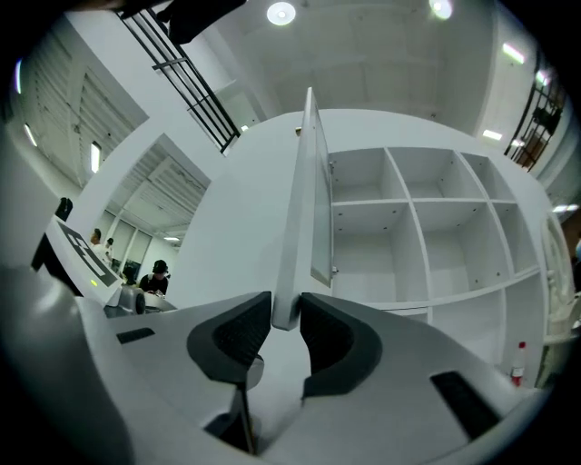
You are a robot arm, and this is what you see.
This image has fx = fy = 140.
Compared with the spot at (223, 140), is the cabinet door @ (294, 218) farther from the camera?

No.

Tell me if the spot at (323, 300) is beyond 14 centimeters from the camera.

No.

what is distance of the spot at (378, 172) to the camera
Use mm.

About 612 millimeters from the camera.

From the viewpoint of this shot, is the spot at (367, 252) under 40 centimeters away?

No.

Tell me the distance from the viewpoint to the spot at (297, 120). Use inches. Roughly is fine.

Close to 62 inches.

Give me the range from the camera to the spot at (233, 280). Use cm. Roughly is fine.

73 centimeters from the camera.

